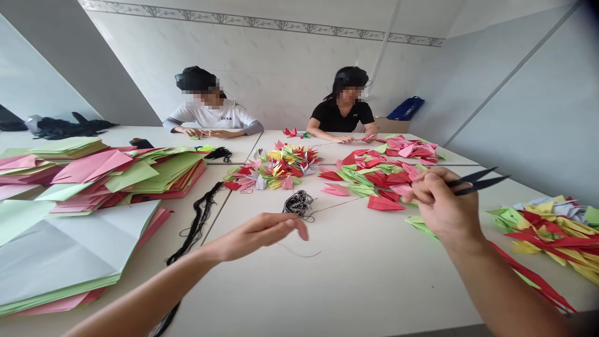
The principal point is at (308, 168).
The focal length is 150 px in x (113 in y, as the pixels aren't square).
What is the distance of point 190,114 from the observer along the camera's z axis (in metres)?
1.06

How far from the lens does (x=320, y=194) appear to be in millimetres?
513

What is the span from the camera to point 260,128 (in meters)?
1.09

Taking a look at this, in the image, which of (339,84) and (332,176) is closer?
(332,176)

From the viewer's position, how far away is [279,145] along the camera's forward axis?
75.6 centimetres

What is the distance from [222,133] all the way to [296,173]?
0.62m

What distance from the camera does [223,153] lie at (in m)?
0.72

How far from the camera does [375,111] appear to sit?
6.865 feet

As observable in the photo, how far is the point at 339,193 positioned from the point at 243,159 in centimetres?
49.2

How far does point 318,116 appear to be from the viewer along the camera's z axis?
1175 millimetres

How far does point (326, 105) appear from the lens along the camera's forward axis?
44.94 inches

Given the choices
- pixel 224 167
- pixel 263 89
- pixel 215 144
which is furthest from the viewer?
pixel 263 89

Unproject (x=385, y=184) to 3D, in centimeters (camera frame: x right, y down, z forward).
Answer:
(28.0, 7.5, 53.9)

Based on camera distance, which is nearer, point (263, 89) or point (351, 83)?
point (351, 83)

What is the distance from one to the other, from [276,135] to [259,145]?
255mm

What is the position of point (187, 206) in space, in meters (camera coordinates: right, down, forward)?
(-0.367, 0.152, 0.447)

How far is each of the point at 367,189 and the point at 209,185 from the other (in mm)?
568

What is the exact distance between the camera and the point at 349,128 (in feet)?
4.12

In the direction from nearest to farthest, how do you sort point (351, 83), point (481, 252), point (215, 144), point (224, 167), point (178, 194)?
1. point (481, 252)
2. point (178, 194)
3. point (224, 167)
4. point (215, 144)
5. point (351, 83)

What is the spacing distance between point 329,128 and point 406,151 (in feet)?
2.06

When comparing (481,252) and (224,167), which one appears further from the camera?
(224,167)

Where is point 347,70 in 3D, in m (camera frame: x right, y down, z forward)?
(0.236, -0.797, 0.904)

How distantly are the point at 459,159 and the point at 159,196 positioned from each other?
1359 millimetres
